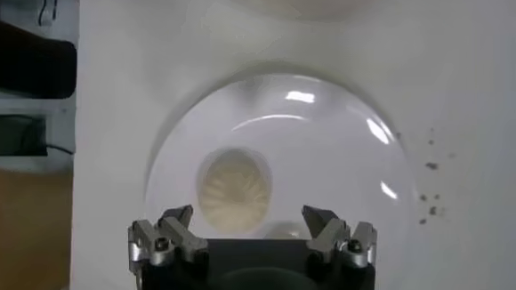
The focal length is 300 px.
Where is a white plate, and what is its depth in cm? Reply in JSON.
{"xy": [287, 116], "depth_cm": 34.8}
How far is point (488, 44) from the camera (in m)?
0.372
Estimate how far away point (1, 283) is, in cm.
104.4
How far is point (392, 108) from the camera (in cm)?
36.3
